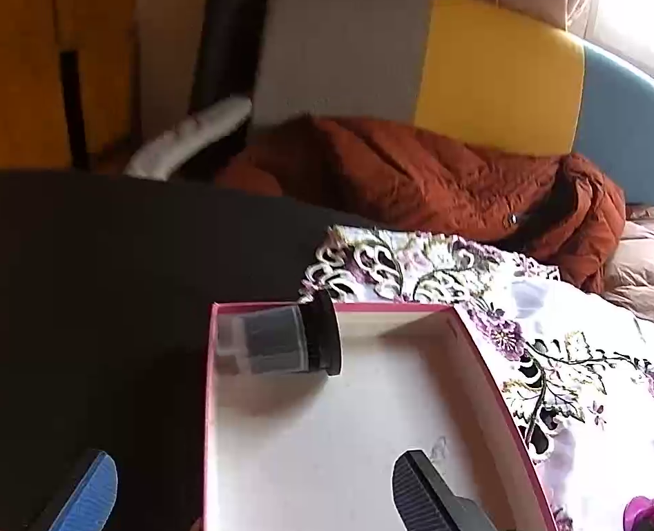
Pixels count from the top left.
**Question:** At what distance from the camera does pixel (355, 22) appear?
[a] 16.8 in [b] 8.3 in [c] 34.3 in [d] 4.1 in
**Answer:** c

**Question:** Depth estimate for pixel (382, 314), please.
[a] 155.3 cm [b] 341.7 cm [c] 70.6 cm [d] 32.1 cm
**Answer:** d

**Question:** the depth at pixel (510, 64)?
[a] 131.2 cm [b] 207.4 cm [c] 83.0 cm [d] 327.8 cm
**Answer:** c

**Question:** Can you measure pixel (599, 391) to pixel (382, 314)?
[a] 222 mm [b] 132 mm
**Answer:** a

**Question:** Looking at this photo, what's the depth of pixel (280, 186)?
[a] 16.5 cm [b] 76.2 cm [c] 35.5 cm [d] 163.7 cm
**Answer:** b

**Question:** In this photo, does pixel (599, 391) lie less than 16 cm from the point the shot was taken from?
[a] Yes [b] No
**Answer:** b

